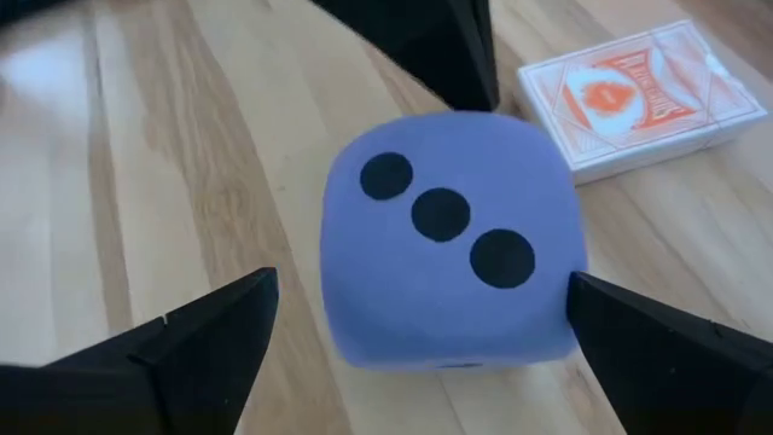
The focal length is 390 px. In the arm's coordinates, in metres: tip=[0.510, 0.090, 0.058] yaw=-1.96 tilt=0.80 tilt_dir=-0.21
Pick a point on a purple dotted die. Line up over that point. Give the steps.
Purple dotted die: pixel (452, 243)
Spot straight below the gripper: (424, 285)
Offset right in the image ≈ 0.008 m
Offset up in the image ≈ 0.010 m
Image right, in the arm's axes = (cos(yaw), sin(yaw)) = (cos(-1.96), sin(-1.96)) = (-0.379, -0.925)
Image up, in the arm's axes = (-sin(yaw), cos(yaw)) = (0.925, -0.379)
Move = offset right · image right + offset up · image up = 0.008 · (-0.379, -0.925) + 0.010 · (0.925, -0.379) = (0.006, -0.011) m
Target = tip + move = (0.510, 0.090) + (0.006, -0.011) = (0.516, 0.079) m
Distance to move = √(0.006² + (-0.011)²) = 0.013 m
Lined up already (within 0.02 m)? 0.013 < 0.02, so yes
